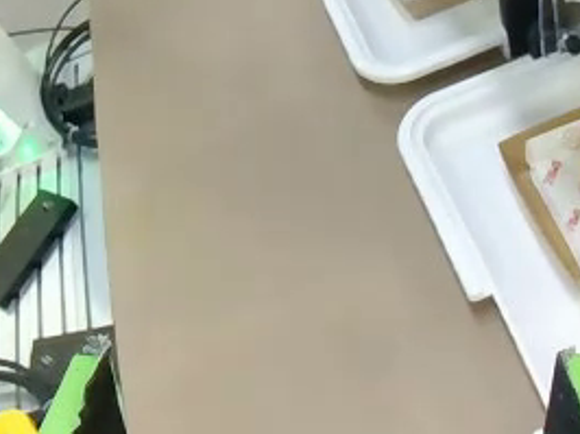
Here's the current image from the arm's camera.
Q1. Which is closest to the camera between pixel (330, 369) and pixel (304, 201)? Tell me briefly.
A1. Pixel (330, 369), I think.

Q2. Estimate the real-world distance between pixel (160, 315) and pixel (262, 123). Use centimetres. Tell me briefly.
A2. Straight line: 19.5 centimeters.

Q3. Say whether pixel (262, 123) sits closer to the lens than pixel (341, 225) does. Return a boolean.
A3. false

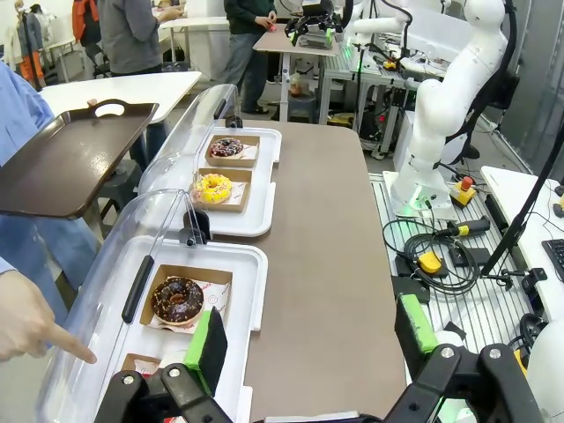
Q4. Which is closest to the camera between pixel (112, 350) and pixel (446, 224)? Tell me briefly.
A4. Pixel (112, 350), I think.

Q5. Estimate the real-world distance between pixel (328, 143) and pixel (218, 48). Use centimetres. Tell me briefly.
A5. Straight line: 328.7 centimeters.

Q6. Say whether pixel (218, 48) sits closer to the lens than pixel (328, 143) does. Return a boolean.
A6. false

